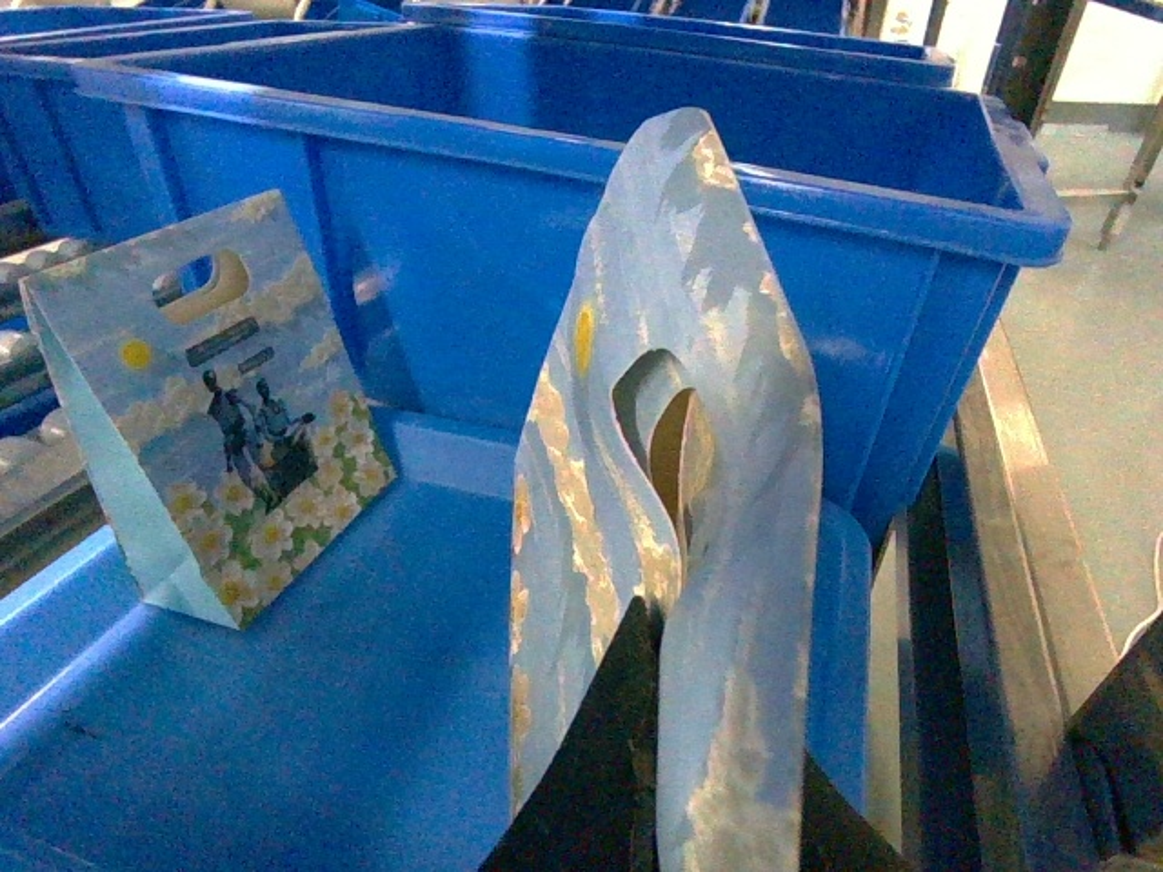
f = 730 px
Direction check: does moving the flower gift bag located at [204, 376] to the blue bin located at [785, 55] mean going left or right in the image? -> right
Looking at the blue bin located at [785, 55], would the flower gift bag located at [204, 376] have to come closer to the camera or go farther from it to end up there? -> farther
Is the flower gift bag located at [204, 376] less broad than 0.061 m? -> no
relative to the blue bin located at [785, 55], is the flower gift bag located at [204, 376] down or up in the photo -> down
